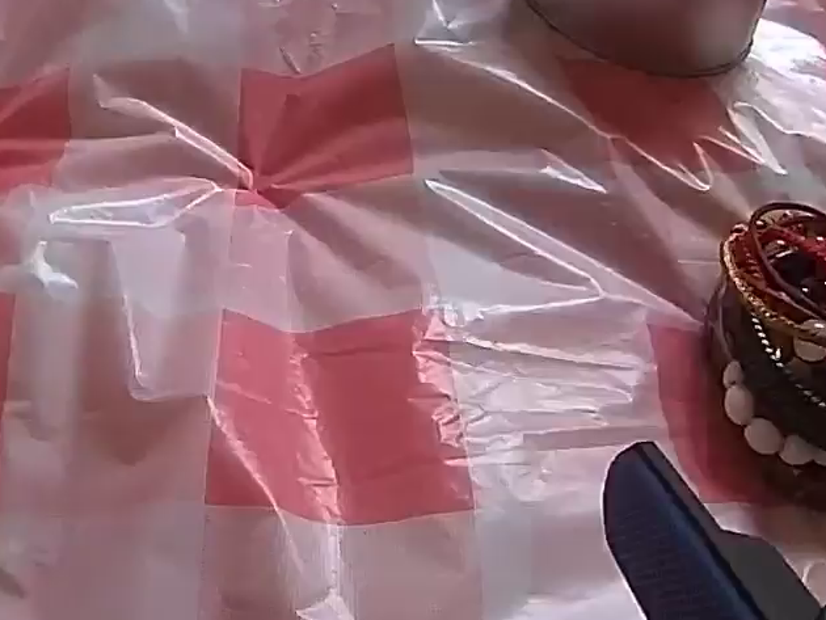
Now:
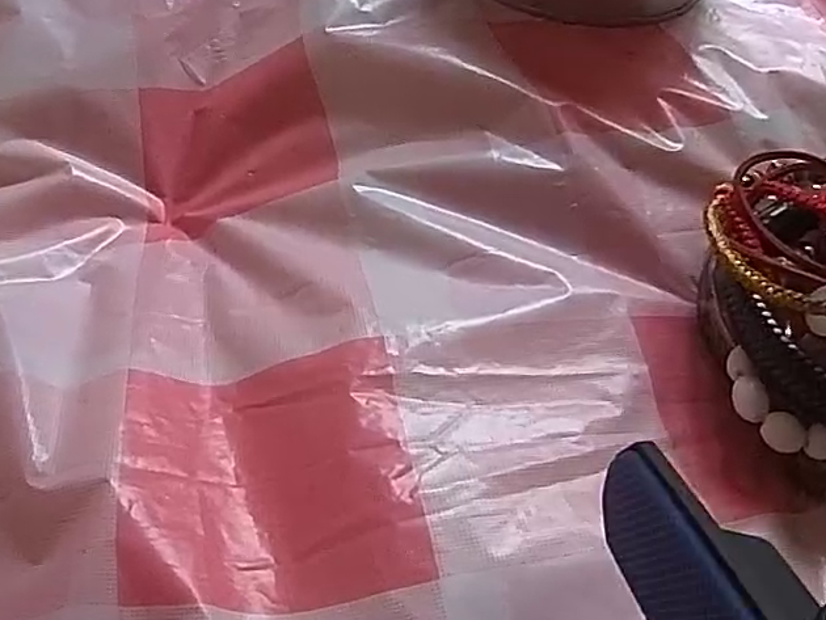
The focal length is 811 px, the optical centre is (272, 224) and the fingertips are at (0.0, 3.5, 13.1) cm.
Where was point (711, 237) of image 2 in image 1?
[724, 267]
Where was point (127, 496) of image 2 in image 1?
[219, 413]
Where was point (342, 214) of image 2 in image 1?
[414, 203]
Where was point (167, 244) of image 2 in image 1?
[254, 209]
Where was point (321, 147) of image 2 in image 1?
[400, 143]
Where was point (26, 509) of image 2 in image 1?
[124, 418]
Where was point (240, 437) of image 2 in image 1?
[315, 377]
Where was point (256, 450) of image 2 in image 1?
[328, 389]
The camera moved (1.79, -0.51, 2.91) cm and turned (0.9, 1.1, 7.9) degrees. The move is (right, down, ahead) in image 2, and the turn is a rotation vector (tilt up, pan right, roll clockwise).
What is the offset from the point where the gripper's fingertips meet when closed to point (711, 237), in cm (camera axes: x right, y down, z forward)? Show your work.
Same point in image 1: (724, 267)
Lens distortion: too large to triangulate
Depth by eye ≈ 15.4 cm
Right of the camera ≈ 9.3 cm
Down from the camera ≈ 0.3 cm
Offset = (right, down, depth) - fingertips = (9.3, 0.3, 15.4) - (0.0, 3.5, 13.1) = (9.3, -3.2, 2.3) cm
Would the fingertips close on that exact spot? no
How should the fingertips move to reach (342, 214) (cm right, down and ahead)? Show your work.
Same point in image 1: (414, 203)
Lens distortion: small
Corrected for the turn = (414, 203) rotated by (-0.9, -1.1, -7.9) degrees = (395, 198)
Disparity in x = 395 - 342 = 53 px
Pixels from centre = 395 - 272 = 123 px
Depth = (focal length · move right - pixels from centre · move ahead) / disparity = (811 · 1.79 - 123 · 2.91) / 53 = (1451.69 - 357.93) / 53 = 1093.76 / 53 = 20.6 cm
Right of the camera = (x - centre x) · depth / focal length = (342 - 272) · 20.6 / 811 = 1.8 cm
Down from the camera = (y - centre y) · depth / focal length = (214 - 224) · 20.6 / 811 = -0.3 cm
Offset = (right, down, depth) - fingertips = (1.8, -0.3, 20.6) - (0.0, 3.5, 13.1) = (1.8, -3.8, 7.5) cm
Would the fingertips close on that exact spot? no
